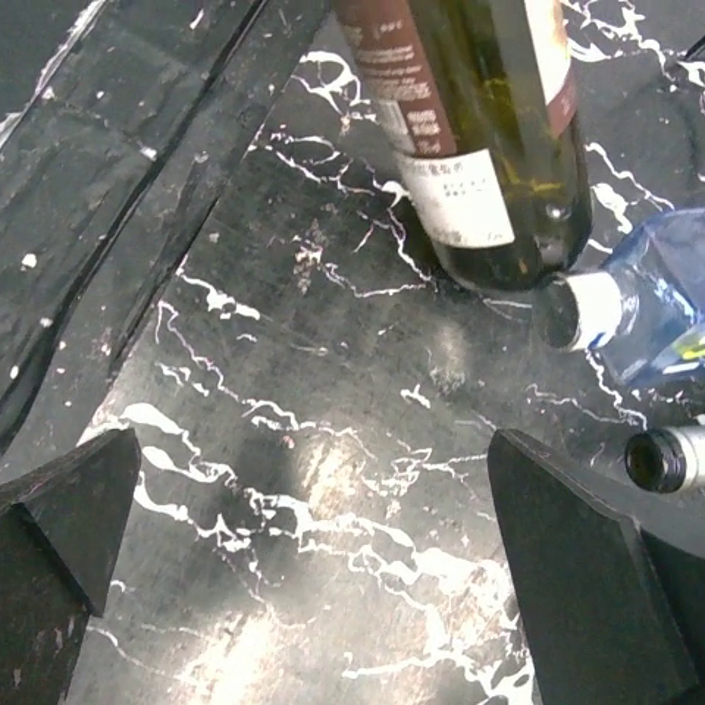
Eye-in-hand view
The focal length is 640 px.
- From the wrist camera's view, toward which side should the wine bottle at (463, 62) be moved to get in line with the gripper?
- Left.
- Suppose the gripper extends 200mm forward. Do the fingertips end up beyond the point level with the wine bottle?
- Yes.
